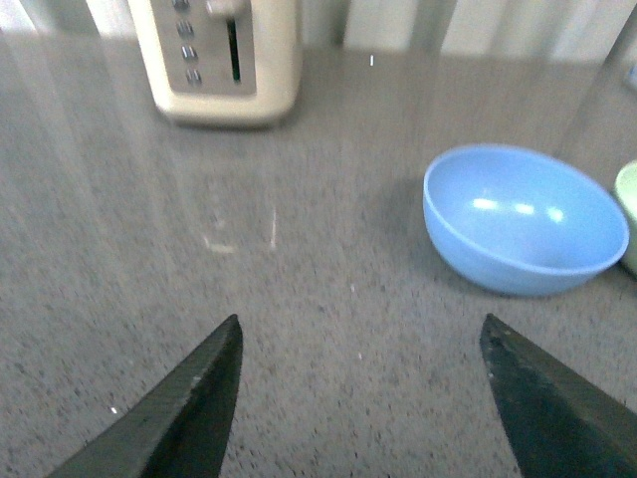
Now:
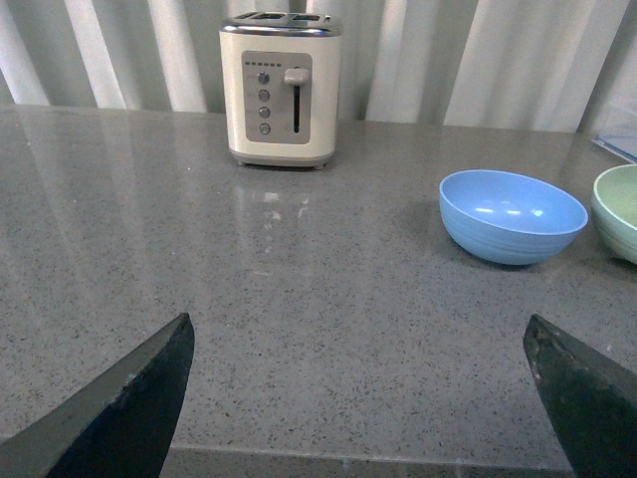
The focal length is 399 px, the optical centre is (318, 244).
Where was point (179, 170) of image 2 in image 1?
[91, 133]
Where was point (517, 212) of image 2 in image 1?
[526, 204]
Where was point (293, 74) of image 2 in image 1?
[220, 2]
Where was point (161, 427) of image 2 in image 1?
on the gripper
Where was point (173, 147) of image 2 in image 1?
[90, 94]
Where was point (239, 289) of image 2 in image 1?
[138, 343]
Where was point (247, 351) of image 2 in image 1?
hidden
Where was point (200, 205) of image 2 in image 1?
[109, 192]
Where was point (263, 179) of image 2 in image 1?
[199, 146]
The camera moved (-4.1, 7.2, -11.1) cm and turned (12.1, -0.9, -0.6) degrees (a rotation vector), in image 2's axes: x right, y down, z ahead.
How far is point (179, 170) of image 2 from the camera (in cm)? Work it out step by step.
In image 1: (91, 133)
Lens distortion: small
With the camera's turn undone = (91, 133) rotated by (-12.1, 0.9, 0.6) degrees = (108, 218)
Disparity in x = 108 - 179 = -71 px
Pixels from centre = 108 - 318 = -210 px
Depth = (focal length · move right - pixels from centre · move ahead) / disparity = (399 · (-4.1) - (-210) · (-11.1)) / (-71) = (-1635.9 - 2331) / (-71) = -3966.9 / (-71) = 55.9 cm
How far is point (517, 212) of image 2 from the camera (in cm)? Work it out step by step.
In image 1: (526, 204)
Lens distortion: small
With the camera's turn undone = (526, 204) rotated by (-12.1, 0.9, 0.6) degrees = (534, 291)
Disparity in y = 291 - 212 = 79 px
Pixels from centre = 291 - 244 = 47 px
Depth = (focal length · move down - pixels from centre · move ahead) / disparity = (399 · 7.2 - 47 · (-11.1)) / 79 = (2872.8 - (-521.7)) / 79 = 3394.5 / 79 = 43.0 cm
